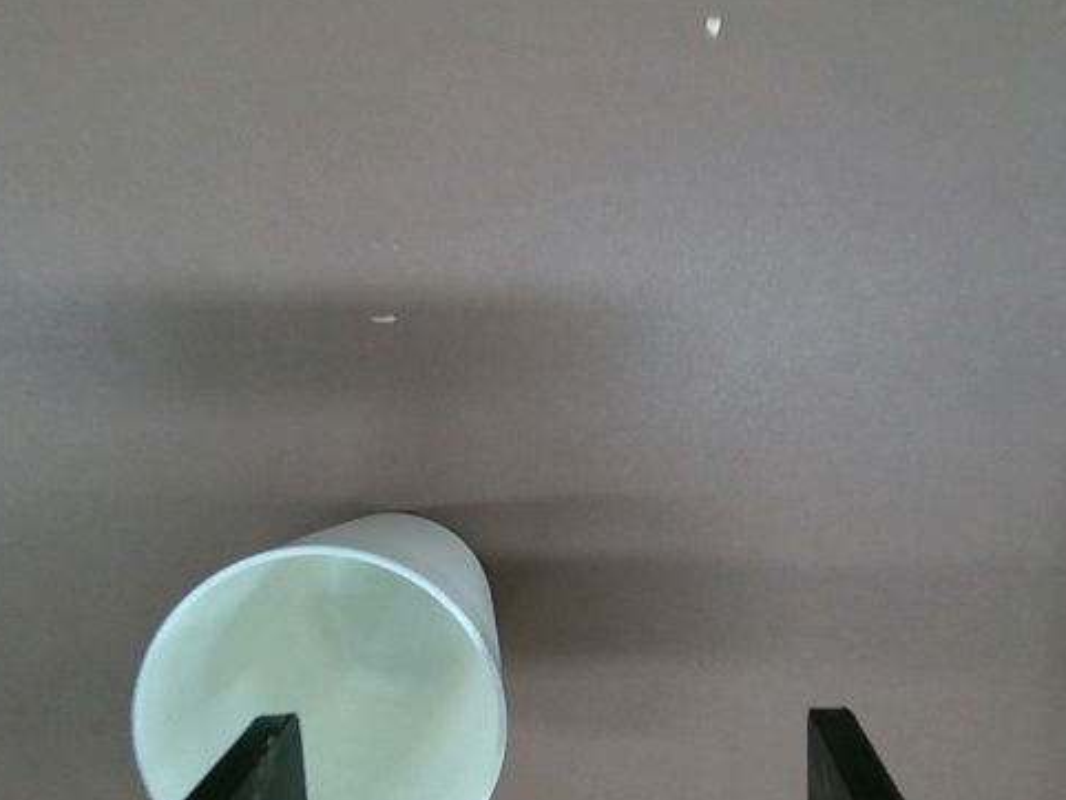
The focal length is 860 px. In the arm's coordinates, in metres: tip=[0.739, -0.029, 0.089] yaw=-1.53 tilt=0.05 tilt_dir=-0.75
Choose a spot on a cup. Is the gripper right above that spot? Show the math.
Cup: at (357, 630)
Where the gripper would land: (560, 591)
Gap right in the image ≈ -0.059 m
Gap up in the image ≈ -0.011 m
Image right, in the arm's axes = (cos(yaw), sin(yaw)) = (cos(-1.53), sin(-1.53)) = (0.041, -0.999)
Image up, in the arm's axes = (-sin(yaw), cos(yaw)) = (0.999, 0.041)
Move = gap right × image right + gap up × image up = -0.059 × (0.041, -0.999) + (-0.011) × (0.999, 0.041) = (-0.013, 0.058) m
Goal = tip + move = (0.739, -0.029) + (-0.013, 0.058) = (0.726, 0.029) m
Distance to move = √((-0.013)² + 0.058²) = 0.059 m
Lined up (within 0.02 m)? 0.059 ≥ 0.02, so no
